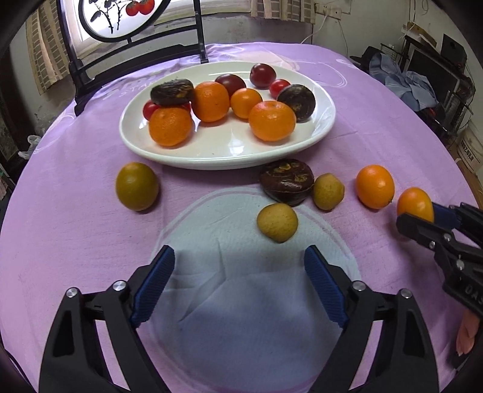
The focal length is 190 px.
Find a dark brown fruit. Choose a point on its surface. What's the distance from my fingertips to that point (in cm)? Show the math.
Where the fingertips would meet: at (238, 247), depth ≈ 13.1 cm
Dark brown fruit: at (287, 181), depth ≈ 12.9 cm
Forward = object depth - fingertip depth = 12.9 - 13.1 = -0.2 cm
Right of the fingertips ≈ 3.5 cm
Down from the fingertips ≈ -4.7 cm
Straight-line distance = √(forward² + right² + down²) = √((-0.2)² + 3.5² + (-4.7)²) = 5.9 cm
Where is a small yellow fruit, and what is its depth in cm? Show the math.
Location: (277, 222)
Opposite edges: (263, 207), (292, 236)
Size in the image = √((292 - 263)² + (236 - 207)²) = 41 px
True size ≈ 2.7 cm
Depth = focal length · true size / size in the image = 190 · 2.7 / 41 = 12.5 cm
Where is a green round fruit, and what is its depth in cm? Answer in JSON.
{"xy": [137, 186], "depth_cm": 12.5}
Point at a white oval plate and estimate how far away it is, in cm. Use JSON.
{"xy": [324, 127], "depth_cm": 14.3}
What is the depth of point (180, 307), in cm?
10.5
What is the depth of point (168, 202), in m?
0.149
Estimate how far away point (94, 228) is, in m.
0.136
